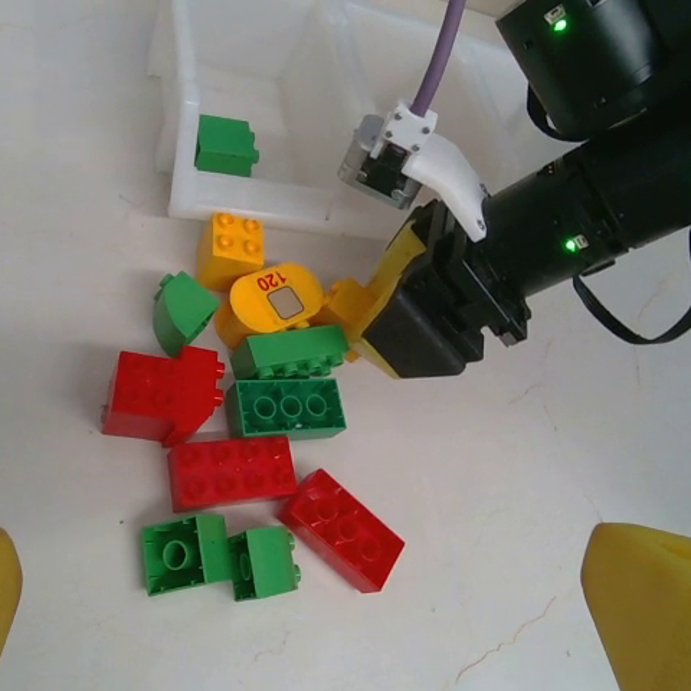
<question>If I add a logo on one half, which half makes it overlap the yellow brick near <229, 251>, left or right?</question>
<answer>left</answer>
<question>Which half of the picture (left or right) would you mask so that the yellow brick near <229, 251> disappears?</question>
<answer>left</answer>
